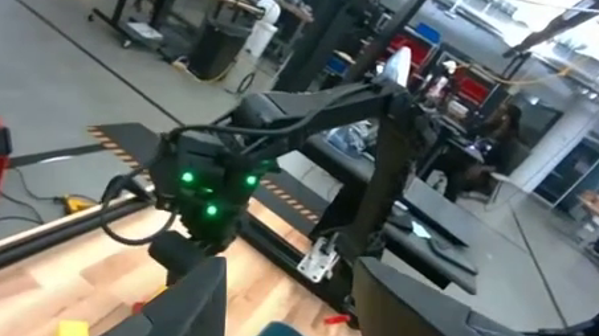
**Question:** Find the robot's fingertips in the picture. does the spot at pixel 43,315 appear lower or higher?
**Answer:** lower

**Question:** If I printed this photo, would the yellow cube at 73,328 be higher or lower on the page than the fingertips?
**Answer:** lower

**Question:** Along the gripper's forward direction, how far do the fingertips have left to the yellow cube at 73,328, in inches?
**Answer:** 12.0

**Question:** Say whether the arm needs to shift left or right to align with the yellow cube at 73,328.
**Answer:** left

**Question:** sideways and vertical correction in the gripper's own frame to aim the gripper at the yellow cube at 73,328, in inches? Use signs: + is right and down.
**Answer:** (-8.4, 9.7)

